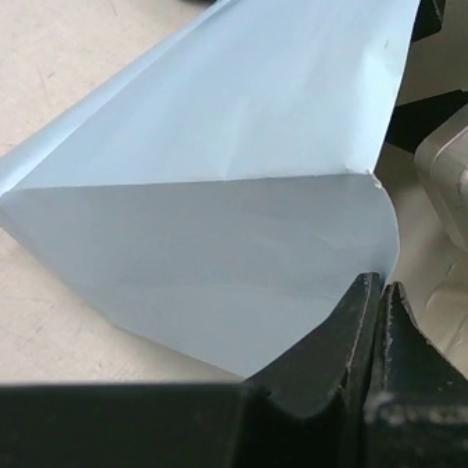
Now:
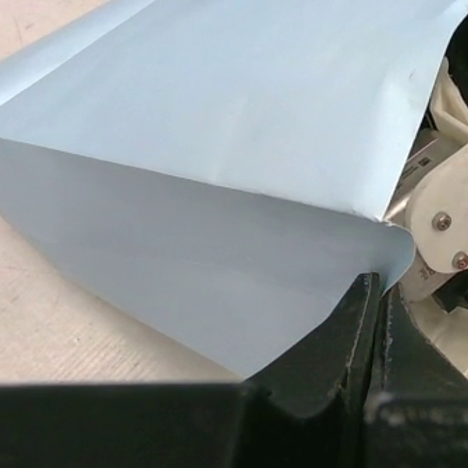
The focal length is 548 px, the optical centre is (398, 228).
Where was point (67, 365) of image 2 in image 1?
hidden
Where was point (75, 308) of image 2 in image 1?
[97, 336]
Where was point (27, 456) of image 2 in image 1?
on the gripper
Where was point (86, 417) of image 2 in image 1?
on the gripper
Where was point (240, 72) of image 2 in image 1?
[238, 93]
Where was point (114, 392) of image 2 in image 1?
on the gripper
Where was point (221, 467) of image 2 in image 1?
on the gripper
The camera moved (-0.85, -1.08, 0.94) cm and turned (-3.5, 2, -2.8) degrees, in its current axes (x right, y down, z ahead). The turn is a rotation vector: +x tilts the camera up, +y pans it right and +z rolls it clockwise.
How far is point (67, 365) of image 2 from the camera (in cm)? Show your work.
In image 1: hidden, so can't triangulate
Estimated depth ≈ 30.5 cm
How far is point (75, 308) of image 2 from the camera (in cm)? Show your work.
In image 1: (97, 336)
Lens distortion: small
Corrected for the turn = (97, 336) rotated by (3.5, -2, 2.8) degrees = (70, 288)
Disparity in y = 288 - 308 = -20 px
Pixels from centre = 288 - 228 = 60 px
Depth = (focal length * move down - pixels from centre * move ahead) / disparity = (548 * (-1.08) - 60 * 0.94) / (-20) = (-591.84 - 56.4) / (-20) = -648.24 / (-20) = 32.4 cm
